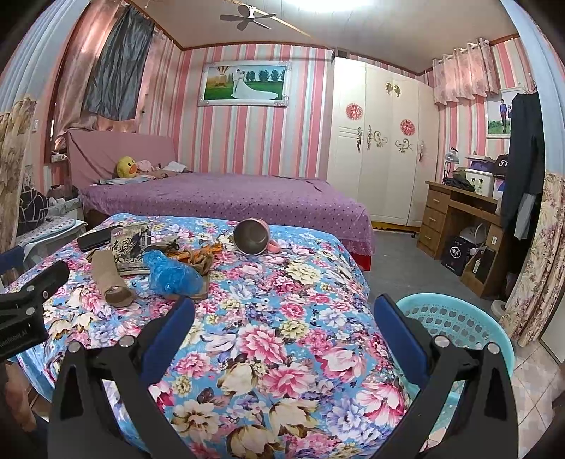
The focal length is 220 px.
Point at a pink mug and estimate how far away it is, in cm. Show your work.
Location: (251, 233)
Edges: (233, 238), (270, 234)
Size in the image = √((270 - 233)² + (238 - 234)²) = 37 px
True size ≈ 8.2 cm
Depth = focal length · true size / size in the image = 220 · 8.2 / 37 = 48.8 cm
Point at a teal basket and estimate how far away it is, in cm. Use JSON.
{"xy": [448, 316], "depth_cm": 30.9}
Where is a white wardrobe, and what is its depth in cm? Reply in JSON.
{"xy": [385, 120], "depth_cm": 220.7}
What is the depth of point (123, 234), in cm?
35.1
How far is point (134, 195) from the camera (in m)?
1.167
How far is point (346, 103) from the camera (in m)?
2.166
